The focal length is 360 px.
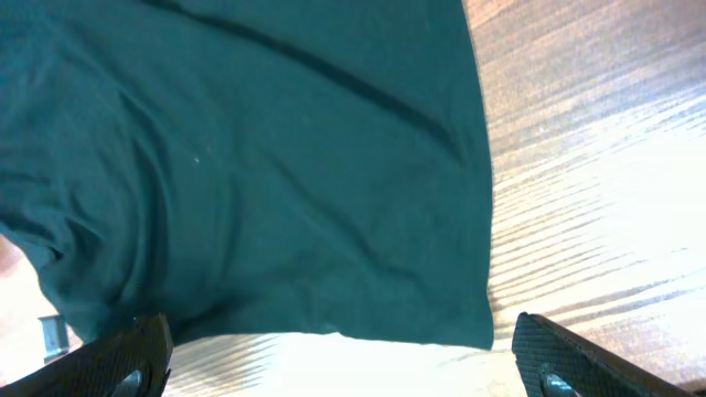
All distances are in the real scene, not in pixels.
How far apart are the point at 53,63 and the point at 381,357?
0.464 meters

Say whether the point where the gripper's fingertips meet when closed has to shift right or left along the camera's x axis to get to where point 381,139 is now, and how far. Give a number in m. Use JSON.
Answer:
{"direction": "right", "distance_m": 0.027}

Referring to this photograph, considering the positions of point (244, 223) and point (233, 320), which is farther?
point (233, 320)

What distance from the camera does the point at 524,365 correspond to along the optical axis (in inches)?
3.58

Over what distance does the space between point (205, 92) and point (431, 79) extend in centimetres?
21.1

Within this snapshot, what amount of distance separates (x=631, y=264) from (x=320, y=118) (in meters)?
0.283

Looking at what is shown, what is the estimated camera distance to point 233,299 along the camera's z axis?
38.9 cm

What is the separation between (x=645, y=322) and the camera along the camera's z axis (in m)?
0.291

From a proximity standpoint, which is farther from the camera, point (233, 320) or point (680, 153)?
point (233, 320)

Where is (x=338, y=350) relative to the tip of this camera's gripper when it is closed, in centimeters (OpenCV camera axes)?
(-1.2, 12.4, 27.6)

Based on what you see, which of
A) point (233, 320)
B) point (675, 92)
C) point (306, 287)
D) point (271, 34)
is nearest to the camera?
point (675, 92)

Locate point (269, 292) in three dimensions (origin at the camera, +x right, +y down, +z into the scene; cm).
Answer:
(-8.4, 10.0, 37.6)

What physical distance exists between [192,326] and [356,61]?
0.342m

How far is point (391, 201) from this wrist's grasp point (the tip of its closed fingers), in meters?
0.231

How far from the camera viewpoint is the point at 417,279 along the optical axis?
1.083 ft

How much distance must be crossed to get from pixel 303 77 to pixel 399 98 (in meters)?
0.087

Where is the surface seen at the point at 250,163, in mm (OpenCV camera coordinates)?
(-96, -33, 347)

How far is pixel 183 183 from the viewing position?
371 millimetres

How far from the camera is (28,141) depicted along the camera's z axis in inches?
16.25

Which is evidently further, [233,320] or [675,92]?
[233,320]

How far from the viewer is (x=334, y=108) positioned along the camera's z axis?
31.5 cm

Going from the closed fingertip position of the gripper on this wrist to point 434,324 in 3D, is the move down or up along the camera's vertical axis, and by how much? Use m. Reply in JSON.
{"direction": "down", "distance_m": 0.085}

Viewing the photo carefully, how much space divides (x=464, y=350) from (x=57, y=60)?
1.678 feet

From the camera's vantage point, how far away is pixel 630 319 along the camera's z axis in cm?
29.4

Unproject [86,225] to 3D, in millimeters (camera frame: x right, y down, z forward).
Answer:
(-307, 33, 414)

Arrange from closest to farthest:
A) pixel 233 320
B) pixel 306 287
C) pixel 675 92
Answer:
pixel 675 92
pixel 306 287
pixel 233 320

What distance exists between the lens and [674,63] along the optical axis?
249 millimetres
